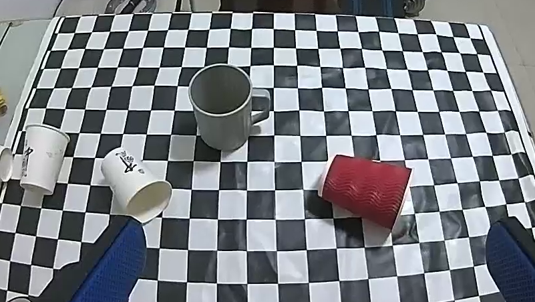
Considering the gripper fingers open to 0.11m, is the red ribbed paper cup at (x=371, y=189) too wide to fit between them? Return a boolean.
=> False
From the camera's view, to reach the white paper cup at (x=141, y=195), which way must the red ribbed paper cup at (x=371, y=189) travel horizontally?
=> Left.
